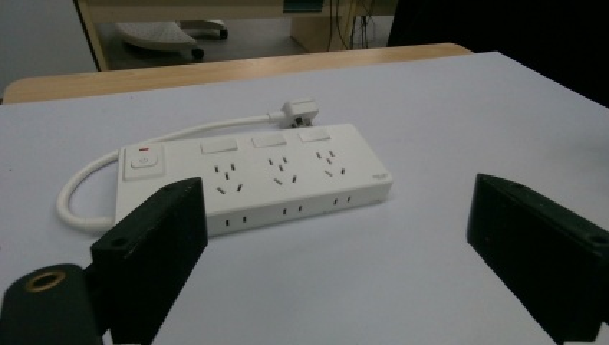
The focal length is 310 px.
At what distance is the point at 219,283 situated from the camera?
207mm

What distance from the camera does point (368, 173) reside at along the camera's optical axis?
27.1 cm

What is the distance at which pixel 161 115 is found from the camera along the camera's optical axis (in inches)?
12.88

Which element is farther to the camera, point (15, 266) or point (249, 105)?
point (249, 105)

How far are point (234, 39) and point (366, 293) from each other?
7.144 ft

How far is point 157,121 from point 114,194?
0.102 metres

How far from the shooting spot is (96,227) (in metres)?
0.213

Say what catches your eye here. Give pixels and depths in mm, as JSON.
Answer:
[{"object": "plug", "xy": [302, 109], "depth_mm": 314}, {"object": "strip", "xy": [275, 178], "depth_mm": 249}]

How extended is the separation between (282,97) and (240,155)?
15.2 centimetres

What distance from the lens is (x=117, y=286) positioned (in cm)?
6.1

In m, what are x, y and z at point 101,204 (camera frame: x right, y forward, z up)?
(-0.156, 0.237, -0.025)

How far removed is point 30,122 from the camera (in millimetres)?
291

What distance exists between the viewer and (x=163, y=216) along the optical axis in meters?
0.074

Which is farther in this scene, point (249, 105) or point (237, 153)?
point (249, 105)

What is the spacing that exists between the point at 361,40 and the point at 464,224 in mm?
1799

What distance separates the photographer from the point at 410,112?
40.6 cm

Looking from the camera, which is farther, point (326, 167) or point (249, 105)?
point (249, 105)

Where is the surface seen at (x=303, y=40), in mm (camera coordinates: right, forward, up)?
(-7, 2083, 882)
